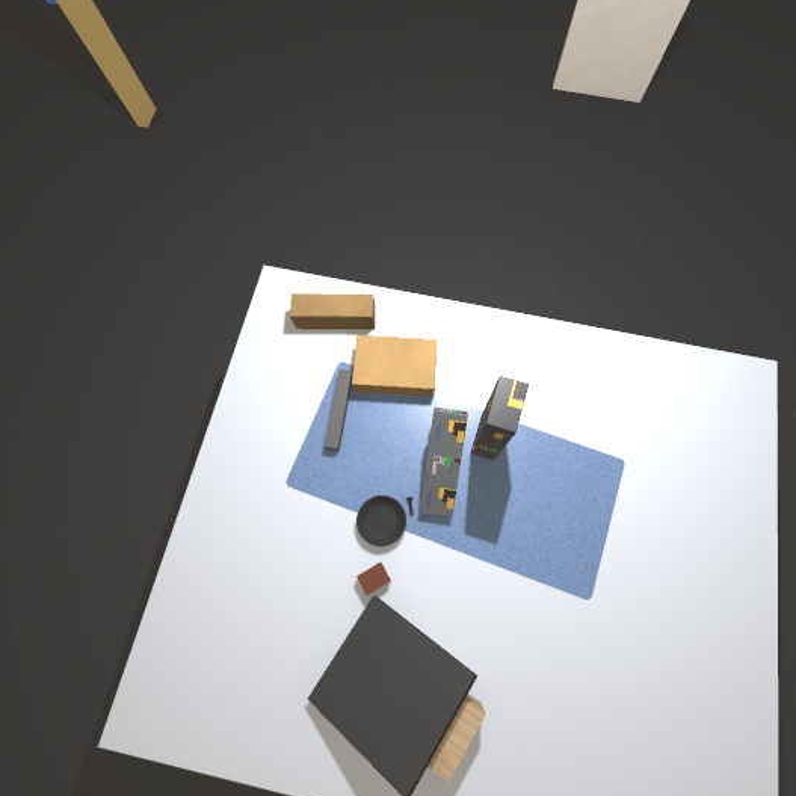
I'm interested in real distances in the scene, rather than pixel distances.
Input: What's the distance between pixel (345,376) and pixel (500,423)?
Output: 0.345 m
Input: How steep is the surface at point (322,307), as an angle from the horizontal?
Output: 0 deg
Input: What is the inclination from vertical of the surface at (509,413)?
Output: 90 deg
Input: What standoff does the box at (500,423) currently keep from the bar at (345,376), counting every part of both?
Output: 0.236 m
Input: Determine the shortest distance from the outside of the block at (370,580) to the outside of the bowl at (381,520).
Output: 0.025 m
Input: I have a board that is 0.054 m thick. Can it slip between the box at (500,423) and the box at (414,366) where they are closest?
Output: Yep
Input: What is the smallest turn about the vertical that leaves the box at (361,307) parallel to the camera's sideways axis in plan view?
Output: 1 deg
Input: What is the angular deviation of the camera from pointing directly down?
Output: 18 deg
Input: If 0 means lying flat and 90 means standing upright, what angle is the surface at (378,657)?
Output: 22 deg
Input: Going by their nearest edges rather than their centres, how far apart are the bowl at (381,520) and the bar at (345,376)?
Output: 0.105 m
